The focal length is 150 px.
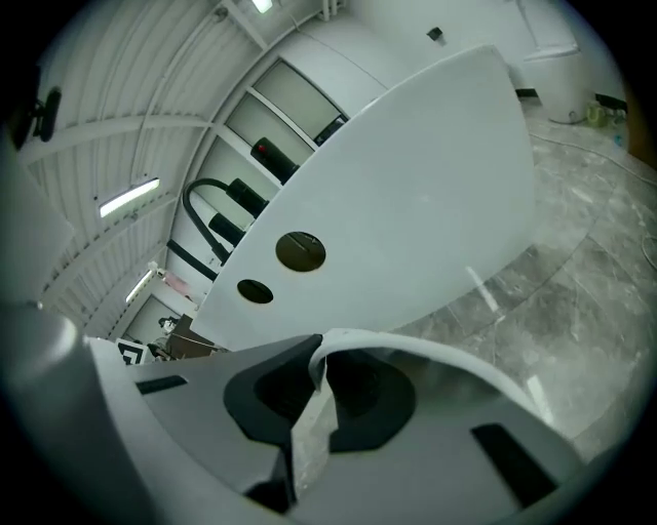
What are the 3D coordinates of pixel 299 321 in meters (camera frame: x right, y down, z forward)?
(-0.099, 0.212, 0.511)

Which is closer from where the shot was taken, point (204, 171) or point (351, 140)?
point (351, 140)

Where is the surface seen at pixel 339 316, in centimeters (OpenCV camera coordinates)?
(3.7, 18.1, 48.3)

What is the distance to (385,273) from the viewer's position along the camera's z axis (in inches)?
14.29

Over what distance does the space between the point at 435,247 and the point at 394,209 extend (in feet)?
0.48

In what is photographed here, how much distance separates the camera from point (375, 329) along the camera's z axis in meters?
0.53

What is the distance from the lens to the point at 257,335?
0.61 meters

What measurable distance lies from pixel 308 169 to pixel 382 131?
0.13 metres

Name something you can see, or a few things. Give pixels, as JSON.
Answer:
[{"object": "mat", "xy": [307, 432]}]

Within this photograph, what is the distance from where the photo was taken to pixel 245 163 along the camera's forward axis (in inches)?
104.12

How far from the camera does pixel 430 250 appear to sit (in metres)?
0.32

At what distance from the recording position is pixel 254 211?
30.1 centimetres

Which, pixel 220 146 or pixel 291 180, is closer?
pixel 291 180

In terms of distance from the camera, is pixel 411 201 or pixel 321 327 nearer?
pixel 411 201

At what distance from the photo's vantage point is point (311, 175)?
0.24m

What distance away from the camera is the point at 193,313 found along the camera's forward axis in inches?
163.50

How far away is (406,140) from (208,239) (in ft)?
1.69

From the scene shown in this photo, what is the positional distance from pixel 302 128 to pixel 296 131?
0.443ft
